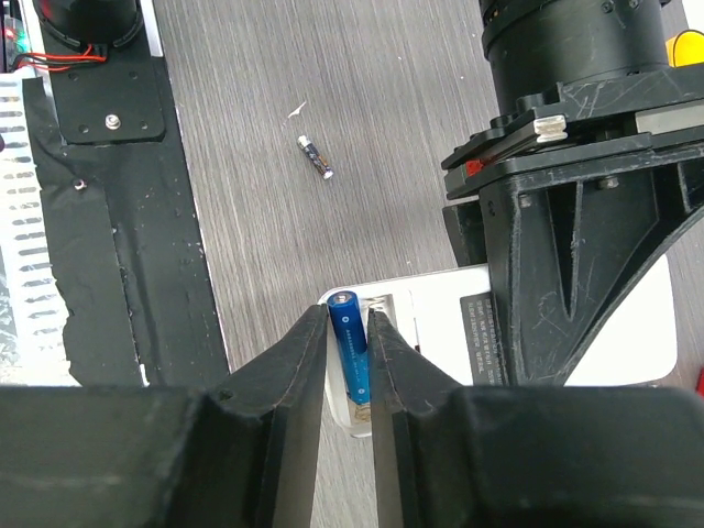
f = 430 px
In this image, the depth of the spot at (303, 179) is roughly three hundred seventy-two millimetres.
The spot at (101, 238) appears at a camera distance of three hundred nine millimetres.
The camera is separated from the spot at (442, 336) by one hundred fifty-three millimetres.
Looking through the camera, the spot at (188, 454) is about thirty-six millimetres away.
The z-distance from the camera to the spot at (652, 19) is one hundred thirty-eight millimetres.
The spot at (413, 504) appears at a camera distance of sixty-two millimetres.
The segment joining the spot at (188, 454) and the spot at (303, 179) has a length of three hundred forty-nine millimetres.
